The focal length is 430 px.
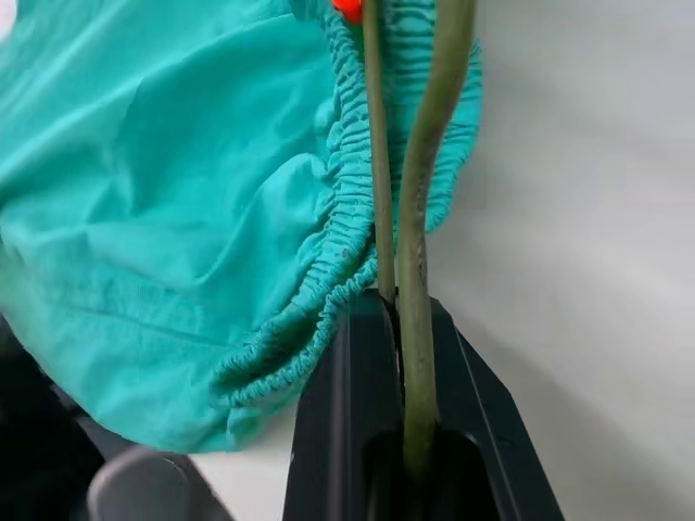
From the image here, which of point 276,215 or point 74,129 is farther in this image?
point 74,129

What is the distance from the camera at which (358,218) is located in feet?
0.309

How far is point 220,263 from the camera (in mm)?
124

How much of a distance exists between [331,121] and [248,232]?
0.126 feet

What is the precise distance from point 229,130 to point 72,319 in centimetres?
9.1

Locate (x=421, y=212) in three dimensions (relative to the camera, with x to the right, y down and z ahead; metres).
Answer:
(0.012, -0.008, 0.066)

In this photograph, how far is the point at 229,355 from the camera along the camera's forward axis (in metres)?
0.117

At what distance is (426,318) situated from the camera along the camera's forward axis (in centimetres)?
6.6

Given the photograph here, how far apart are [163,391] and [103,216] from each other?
0.230 ft

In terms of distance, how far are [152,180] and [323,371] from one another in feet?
0.381

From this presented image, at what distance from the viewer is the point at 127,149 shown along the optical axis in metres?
0.154

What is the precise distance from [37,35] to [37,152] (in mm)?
68

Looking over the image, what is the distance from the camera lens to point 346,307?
0.243 feet

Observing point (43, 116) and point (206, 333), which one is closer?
point (206, 333)

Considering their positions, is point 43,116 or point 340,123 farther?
point 43,116

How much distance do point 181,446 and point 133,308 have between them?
0.160ft

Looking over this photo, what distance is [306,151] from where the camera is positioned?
0.391 ft

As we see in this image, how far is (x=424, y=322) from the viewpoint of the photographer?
6.6 cm

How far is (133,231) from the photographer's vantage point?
0.479 feet

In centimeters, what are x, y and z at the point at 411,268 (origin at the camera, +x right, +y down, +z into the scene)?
(1.0, 0.1, 6.6)

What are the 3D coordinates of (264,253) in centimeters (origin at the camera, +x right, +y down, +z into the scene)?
(-2.2, -0.2, 11.9)
